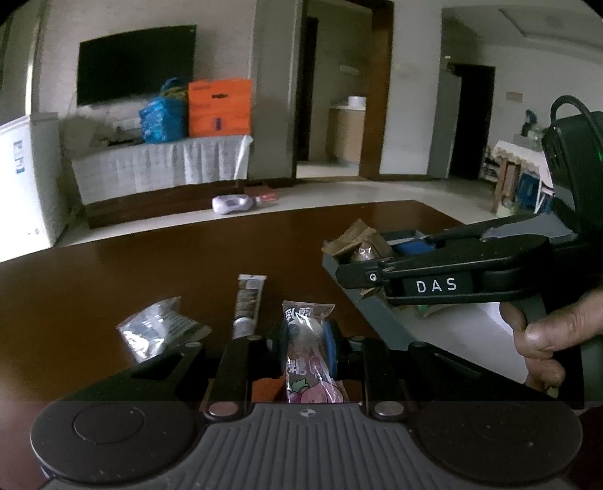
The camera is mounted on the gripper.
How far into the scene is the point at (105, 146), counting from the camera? 1.68 m
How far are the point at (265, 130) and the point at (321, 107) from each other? 1.88 m
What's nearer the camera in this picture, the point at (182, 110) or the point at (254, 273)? the point at (254, 273)
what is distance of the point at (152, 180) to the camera 1.68 m
